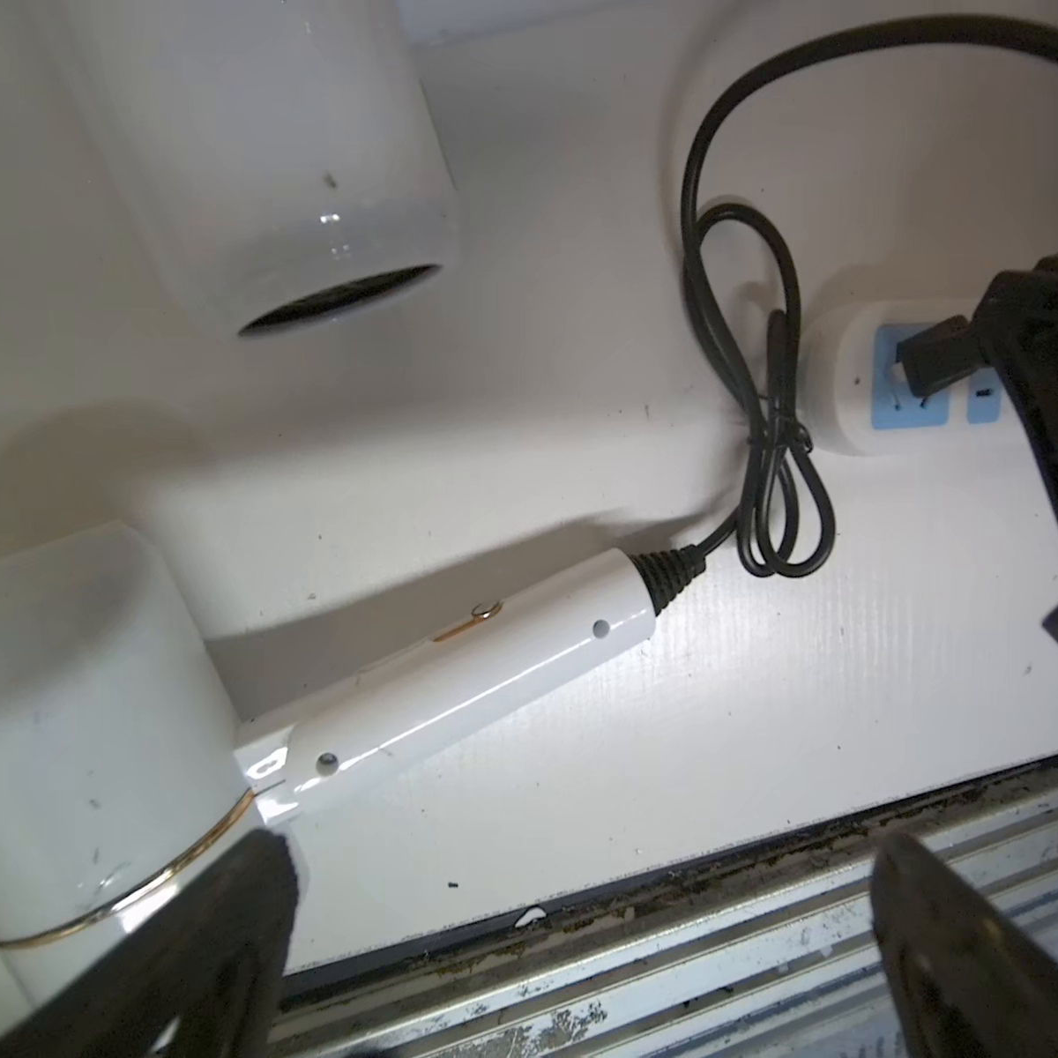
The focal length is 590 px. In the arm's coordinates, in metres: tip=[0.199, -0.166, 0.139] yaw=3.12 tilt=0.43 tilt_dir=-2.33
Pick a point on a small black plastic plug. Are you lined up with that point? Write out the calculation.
Small black plastic plug: at (933, 359)
Spot straight below the gripper: (491, 653)
Gap right in the image ≈ 0.150 m
Gap up in the image ≈ 0.085 m
Image right, in the arm's axes = (cos(yaw), sin(yaw)) = (cos(3.12), sin(3.12)) = (-1.000, 0.022)
Image up, in the arm's axes = (-sin(yaw), cos(yaw)) = (-0.022, -1.000)
Move = gap right × image right + gap up × image up = 0.150 × (-1.000, 0.022) + 0.085 × (-0.022, -1.000) = (-0.152, -0.082) m
Goal = tip + move = (0.199, -0.166) + (-0.152, -0.082) = (0.047, -0.248) m
Distance to move = √((-0.152)² + (-0.082)²) = 0.173 m
Lined up (within 0.02 m)? 0.173 ≥ 0.02, so no
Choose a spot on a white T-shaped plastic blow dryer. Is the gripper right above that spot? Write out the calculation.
White T-shaped plastic blow dryer: at (452, 679)
Spot straight below the gripper: (491, 653)
Gap right in the image ≈ -0.013 m
Gap up in the image ≈ -0.006 m
Image right, in the arm's axes = (cos(yaw), sin(yaw)) = (cos(3.12), sin(3.12)) = (-1.000, 0.022)
Image up, in the arm's axes = (-sin(yaw), cos(yaw)) = (-0.022, -1.000)
Move = gap right × image right + gap up × image up = -0.013 × (-1.000, 0.022) + (-0.006) × (-0.022, -1.000) = (0.013, 0.006) m
Goal = tip + move = (0.199, -0.166) + (0.013, 0.006) = (0.212, -0.160) m
Distance to move = √(0.013² + 0.006²) = 0.014 m
Lined up (within 0.02 m)? 0.014 < 0.02, so yes
